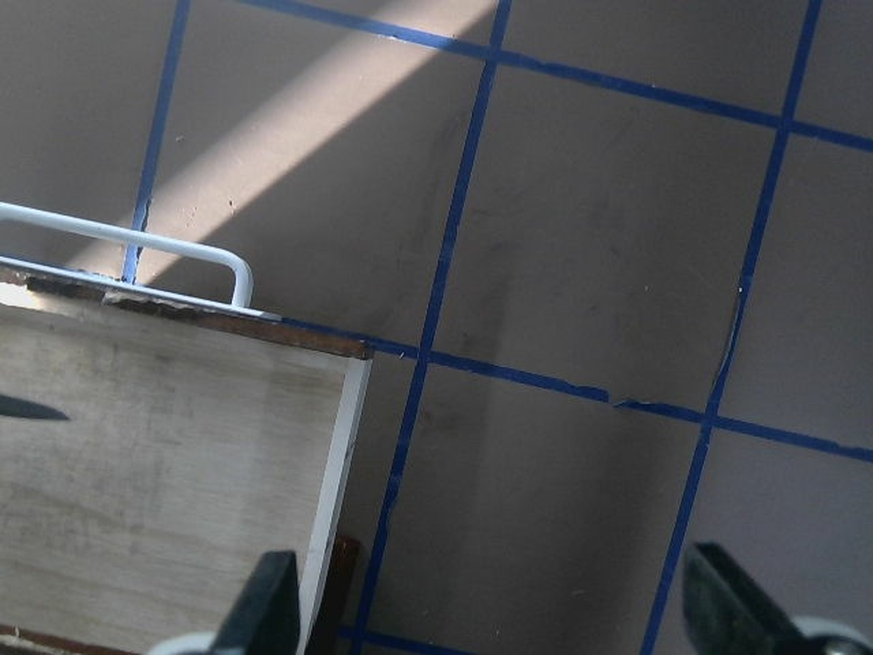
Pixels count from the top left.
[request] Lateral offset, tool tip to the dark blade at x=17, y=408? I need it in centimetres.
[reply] left 27
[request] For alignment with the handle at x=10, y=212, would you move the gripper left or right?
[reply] left
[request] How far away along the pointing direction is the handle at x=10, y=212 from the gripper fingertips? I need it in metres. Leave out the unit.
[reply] 0.23
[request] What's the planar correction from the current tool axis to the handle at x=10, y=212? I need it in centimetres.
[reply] left 27 and up 11
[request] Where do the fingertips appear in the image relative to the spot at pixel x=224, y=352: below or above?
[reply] below
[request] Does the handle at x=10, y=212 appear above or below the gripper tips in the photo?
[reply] above
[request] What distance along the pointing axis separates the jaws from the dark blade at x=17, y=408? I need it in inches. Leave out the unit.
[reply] 9
